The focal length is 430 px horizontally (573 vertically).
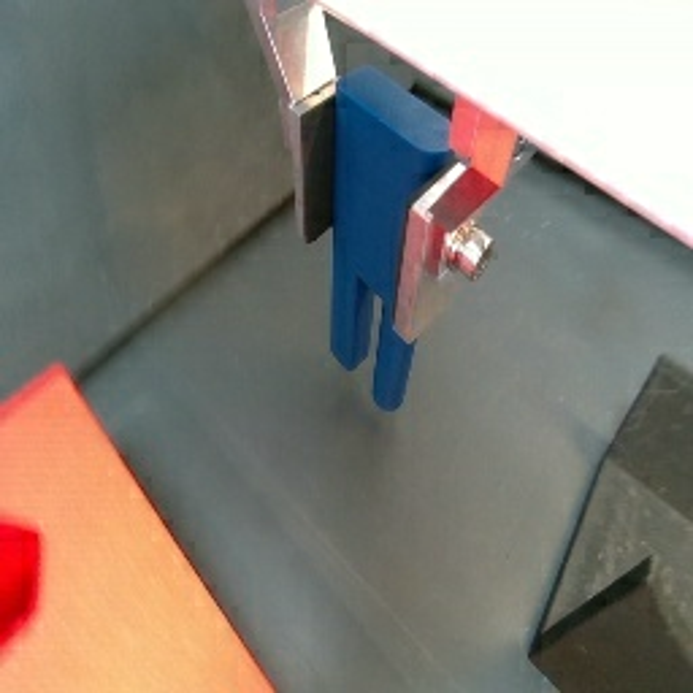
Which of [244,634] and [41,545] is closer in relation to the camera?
[41,545]

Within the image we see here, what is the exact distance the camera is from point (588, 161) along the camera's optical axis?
0.224ft

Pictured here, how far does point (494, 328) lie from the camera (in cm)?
23.1

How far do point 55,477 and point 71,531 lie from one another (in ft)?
0.06

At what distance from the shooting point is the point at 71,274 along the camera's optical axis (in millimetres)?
202

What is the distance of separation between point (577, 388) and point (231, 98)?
22.5 centimetres

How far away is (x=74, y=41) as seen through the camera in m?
0.20

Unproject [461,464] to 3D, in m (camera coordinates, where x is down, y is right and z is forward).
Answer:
(0.039, 0.056, 0.193)

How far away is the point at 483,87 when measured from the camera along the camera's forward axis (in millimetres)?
78

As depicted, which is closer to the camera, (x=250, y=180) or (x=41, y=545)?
(x=41, y=545)

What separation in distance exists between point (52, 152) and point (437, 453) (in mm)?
208

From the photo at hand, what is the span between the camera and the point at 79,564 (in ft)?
0.40

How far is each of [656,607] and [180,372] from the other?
19.7 centimetres

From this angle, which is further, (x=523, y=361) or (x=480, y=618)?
(x=523, y=361)

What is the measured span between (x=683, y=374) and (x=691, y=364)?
6.5 centimetres

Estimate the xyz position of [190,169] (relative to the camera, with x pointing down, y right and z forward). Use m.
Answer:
(-0.075, -0.082, 0.234)

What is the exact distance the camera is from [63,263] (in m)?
0.20

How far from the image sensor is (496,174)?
101 mm

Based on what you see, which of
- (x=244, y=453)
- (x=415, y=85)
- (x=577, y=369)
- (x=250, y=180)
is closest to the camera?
(x=244, y=453)

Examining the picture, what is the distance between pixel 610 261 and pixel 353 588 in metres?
0.21

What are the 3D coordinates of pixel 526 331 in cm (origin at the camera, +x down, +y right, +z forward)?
(-0.7, 10.2, 23.0)

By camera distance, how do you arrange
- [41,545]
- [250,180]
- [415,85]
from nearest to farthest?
[41,545] → [250,180] → [415,85]

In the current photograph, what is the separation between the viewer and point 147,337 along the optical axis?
0.738 ft
